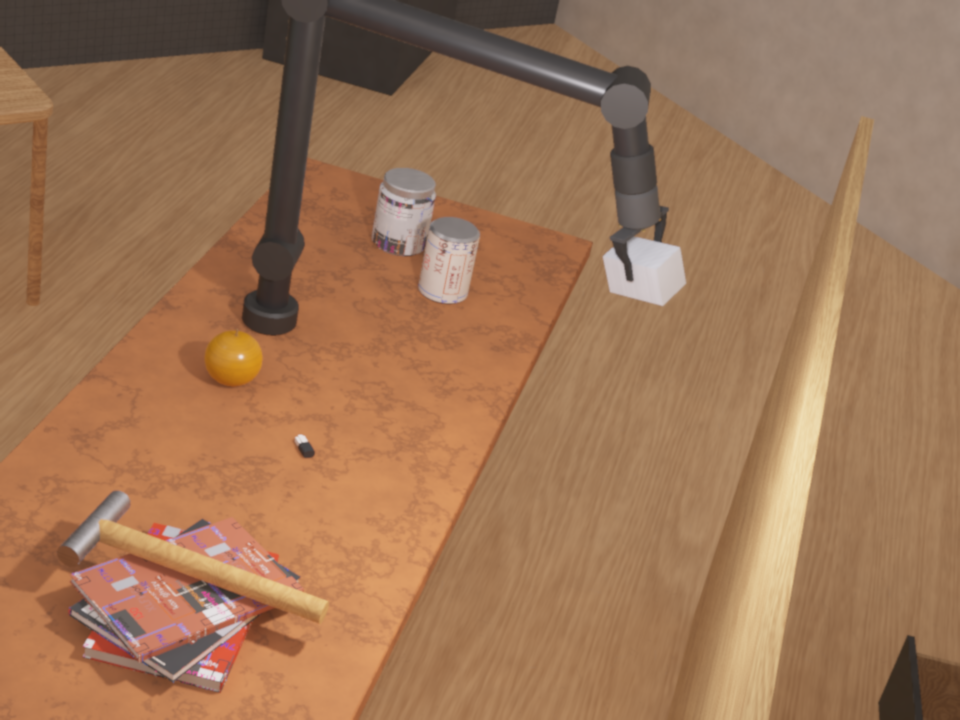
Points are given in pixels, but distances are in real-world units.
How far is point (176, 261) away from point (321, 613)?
210.7 centimetres

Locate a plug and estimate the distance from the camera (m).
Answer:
(305,447), 1.991 m

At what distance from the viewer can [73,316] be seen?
3.396 m

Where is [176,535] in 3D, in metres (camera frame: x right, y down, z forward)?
(-0.339, 0.196, 1.804)

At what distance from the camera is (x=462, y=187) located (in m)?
4.247

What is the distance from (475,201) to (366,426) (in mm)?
2180

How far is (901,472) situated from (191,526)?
2.075 meters

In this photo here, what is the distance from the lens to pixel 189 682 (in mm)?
1638

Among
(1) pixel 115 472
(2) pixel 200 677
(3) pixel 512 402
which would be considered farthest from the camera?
(3) pixel 512 402

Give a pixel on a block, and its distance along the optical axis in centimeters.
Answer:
(648, 271), 206.9 centimeters

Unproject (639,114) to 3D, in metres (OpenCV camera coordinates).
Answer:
(0.194, -0.299, 1.967)

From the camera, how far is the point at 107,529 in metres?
1.723

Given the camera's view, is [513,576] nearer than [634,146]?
No

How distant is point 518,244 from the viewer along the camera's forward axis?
2.572 m

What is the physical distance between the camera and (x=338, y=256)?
2433mm

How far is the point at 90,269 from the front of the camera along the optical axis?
356.5 centimetres

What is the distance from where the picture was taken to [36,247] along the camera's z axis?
332.7cm

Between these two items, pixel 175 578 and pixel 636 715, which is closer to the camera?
pixel 175 578

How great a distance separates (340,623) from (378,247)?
85.4 centimetres
